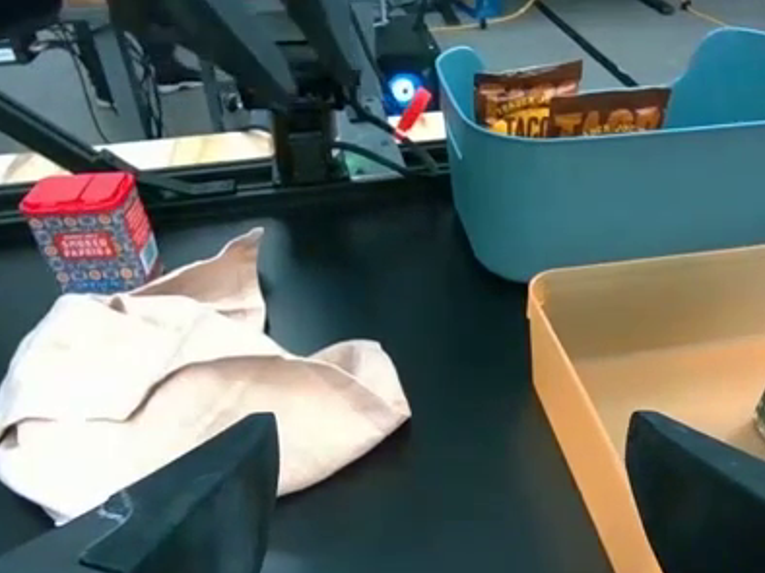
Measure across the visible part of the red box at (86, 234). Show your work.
True span: about 7.5 cm
Endpoints: (37, 247), (148, 219)
Apparent span = sqrt((148 - 37)^2 + (247 - 219)^2) = 114 px
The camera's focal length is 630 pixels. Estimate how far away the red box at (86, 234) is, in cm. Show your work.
Depth = focal length * true span / apparent span = 630 * 7.5 / 114 = 41.4 cm
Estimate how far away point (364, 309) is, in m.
0.444
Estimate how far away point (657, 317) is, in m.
0.381
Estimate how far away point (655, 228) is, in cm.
41.5
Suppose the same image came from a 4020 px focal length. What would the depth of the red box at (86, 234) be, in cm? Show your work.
Depth = focal length * true span / apparent span = 4020 * 7.5 / 114 = 264.5 cm
